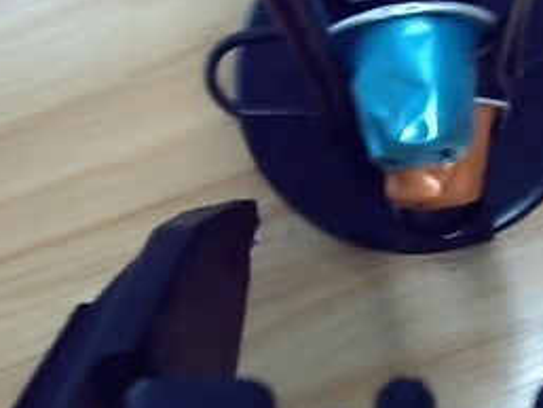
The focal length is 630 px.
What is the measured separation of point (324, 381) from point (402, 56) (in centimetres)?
10.6

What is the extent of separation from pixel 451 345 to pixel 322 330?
0.127 feet

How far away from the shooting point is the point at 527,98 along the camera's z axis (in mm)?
175

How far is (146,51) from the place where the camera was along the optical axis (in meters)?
0.22

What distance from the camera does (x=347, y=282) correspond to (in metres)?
0.19

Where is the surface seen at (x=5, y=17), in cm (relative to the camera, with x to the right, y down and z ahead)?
(-8.6, -6.1, 23.5)

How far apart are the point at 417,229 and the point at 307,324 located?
4.4cm

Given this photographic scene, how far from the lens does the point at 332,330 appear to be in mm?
187

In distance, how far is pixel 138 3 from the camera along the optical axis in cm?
22.4

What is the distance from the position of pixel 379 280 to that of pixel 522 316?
1.74 inches

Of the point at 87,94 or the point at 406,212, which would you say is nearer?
the point at 406,212

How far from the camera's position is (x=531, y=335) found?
0.562 ft

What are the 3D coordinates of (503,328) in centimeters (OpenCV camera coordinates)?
(6.7, 3.6, 17.4)

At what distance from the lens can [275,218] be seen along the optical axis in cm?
19.8

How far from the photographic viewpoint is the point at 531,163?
172mm

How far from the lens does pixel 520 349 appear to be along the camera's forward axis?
17.1cm

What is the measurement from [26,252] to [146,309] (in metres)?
0.14

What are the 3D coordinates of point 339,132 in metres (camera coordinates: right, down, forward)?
(0.019, -0.020, 0.180)
